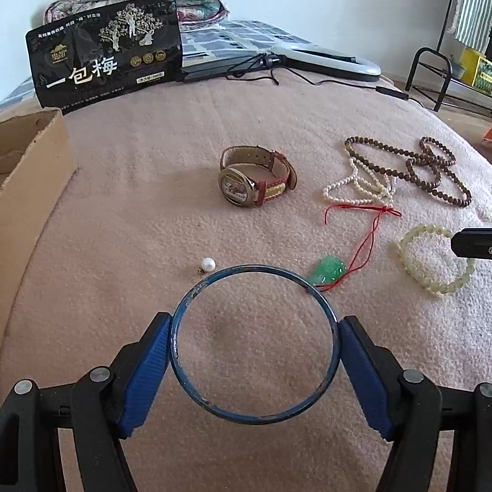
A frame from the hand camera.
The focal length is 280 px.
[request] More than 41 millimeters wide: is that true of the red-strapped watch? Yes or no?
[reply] Yes
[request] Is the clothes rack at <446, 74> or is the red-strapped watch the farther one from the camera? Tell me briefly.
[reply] The clothes rack sits farther back.
